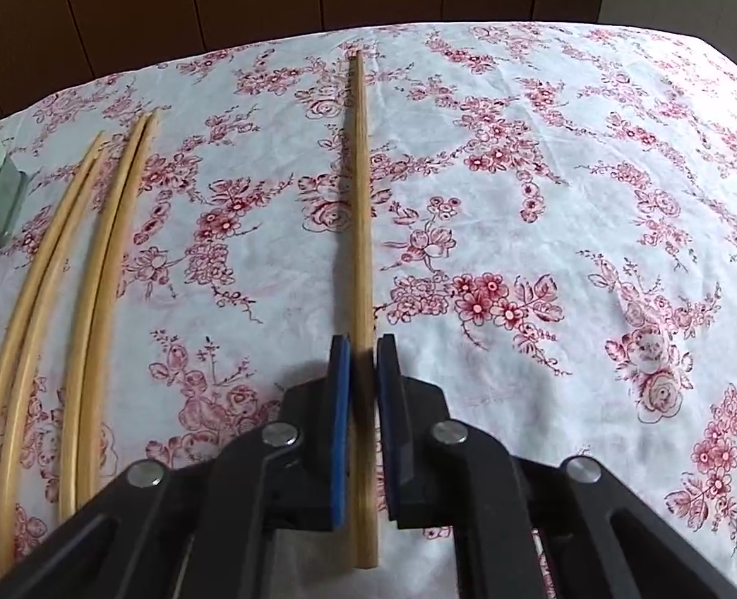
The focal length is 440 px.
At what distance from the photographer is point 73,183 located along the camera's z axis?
173 millimetres

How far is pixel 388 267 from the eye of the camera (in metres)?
0.15

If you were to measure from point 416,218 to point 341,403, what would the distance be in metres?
0.09

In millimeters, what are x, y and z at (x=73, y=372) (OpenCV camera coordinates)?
(-101, 29, 124)

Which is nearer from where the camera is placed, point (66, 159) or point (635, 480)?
point (635, 480)

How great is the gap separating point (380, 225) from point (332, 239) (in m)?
0.02

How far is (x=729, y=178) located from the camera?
18.8 cm

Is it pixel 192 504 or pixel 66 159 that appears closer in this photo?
pixel 192 504

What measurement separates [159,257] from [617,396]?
173 millimetres

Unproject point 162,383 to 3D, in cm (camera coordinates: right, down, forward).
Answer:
(-6.6, 2.9, 12.7)

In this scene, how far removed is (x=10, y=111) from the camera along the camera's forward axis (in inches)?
37.82

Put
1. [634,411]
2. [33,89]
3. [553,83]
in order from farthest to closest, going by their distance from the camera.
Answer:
1. [33,89]
2. [553,83]
3. [634,411]

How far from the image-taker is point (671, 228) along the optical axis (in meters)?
0.17

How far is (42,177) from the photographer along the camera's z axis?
184mm

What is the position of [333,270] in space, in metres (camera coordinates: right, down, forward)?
(-0.012, -0.010, 0.153)

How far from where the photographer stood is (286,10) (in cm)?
107.0

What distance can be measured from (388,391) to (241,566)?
2.13 inches

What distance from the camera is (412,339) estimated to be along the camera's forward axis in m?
0.14

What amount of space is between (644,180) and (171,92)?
27.4 cm

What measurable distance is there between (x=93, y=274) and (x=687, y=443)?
0.738ft

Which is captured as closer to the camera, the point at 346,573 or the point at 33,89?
the point at 346,573

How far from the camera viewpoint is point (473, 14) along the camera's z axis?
1234mm

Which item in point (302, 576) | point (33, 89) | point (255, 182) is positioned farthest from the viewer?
point (33, 89)
